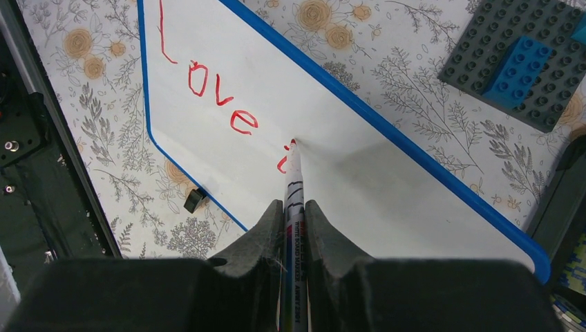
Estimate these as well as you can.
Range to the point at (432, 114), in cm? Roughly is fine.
about 33 centimetres
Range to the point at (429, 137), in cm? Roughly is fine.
about 33 centimetres
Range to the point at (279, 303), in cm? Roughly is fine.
about 11 centimetres
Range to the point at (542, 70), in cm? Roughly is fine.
about 31 centimetres
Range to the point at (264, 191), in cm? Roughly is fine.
about 26 centimetres
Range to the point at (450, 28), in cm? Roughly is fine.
about 33 centimetres
